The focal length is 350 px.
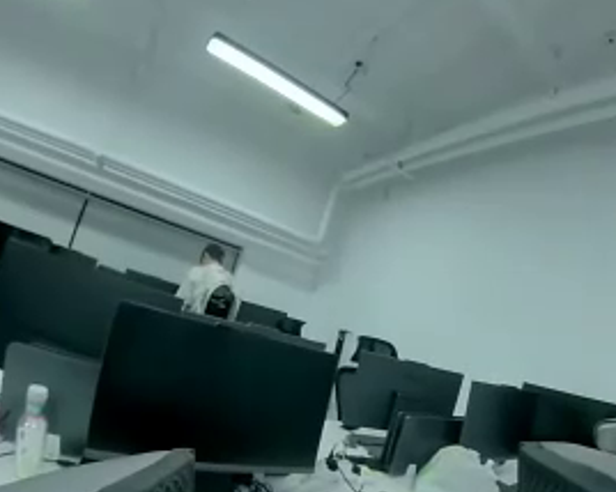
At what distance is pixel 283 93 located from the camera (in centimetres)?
260.9

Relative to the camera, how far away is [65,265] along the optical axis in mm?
891

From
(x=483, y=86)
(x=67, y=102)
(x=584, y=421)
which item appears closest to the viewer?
(x=584, y=421)

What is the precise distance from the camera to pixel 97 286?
88.9 cm

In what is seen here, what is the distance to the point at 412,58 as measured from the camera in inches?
100.72

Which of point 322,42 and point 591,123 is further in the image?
point 322,42

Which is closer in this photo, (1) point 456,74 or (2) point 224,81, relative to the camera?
(1) point 456,74

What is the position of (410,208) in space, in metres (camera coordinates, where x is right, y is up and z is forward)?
(0.991, 0.385, 3.283)

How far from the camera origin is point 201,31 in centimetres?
294.7

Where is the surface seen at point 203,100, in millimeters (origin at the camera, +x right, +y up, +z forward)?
(-1150, 1582, 3659)

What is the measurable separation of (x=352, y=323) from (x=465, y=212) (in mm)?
1555

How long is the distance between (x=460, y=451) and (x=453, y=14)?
8.551ft

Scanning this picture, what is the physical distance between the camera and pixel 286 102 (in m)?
3.608

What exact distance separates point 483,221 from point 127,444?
8.580ft

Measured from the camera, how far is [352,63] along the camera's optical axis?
283.6 centimetres

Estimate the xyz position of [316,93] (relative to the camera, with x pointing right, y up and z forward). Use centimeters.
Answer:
(4.1, 118.3, 260.0)

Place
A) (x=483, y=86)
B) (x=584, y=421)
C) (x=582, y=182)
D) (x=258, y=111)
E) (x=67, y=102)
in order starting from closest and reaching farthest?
(x=584, y=421) → (x=582, y=182) → (x=483, y=86) → (x=67, y=102) → (x=258, y=111)

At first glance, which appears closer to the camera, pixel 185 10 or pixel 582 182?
pixel 582 182

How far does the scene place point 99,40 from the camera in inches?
125.25

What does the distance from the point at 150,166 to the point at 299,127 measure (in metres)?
1.678

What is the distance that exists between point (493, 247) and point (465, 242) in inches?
10.77

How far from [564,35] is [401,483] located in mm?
2737

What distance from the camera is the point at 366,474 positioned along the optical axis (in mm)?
1077
